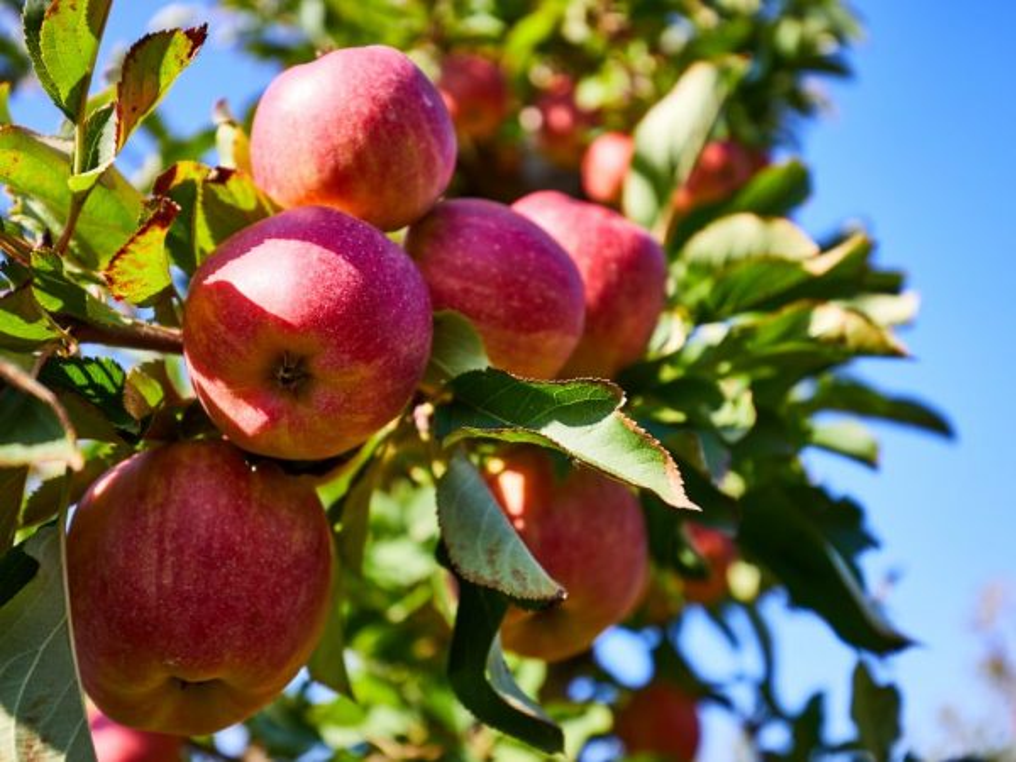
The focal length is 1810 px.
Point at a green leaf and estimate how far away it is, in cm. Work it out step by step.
Pixel: (563, 427)
Opposite edges: (451, 390), (674, 464)
Apparent span = √((674 - 451)² + (464 - 390)²) = 235 px
Physical span ≈ 6.3 cm
Distance from the camera = focal length × physical span / apparent span = 1810 × 6.3 / 235 = 48.5 cm
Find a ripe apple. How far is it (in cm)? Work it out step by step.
Pixel: (195, 586)
Opposite edges: (148, 728), (239, 451)
Apparent span = √((239 - 148)² + (728 - 451)²) = 292 px
Physical span ≈ 8.1 cm
Distance from the camera = focal length × physical span / apparent span = 1810 × 8.1 / 292 = 50.2 cm
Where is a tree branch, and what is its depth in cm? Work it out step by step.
Pixel: (129, 336)
Opposite edges: (70, 331), (182, 341)
Apparent span = √((182 - 70)² + (341 - 331)²) = 112 px
Physical span ≈ 3.2 cm
Distance from the camera = focal length × physical span / apparent span = 1810 × 3.2 / 112 = 51.7 cm
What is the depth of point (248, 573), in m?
0.50
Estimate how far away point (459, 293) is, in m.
0.55
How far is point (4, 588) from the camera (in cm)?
46.9
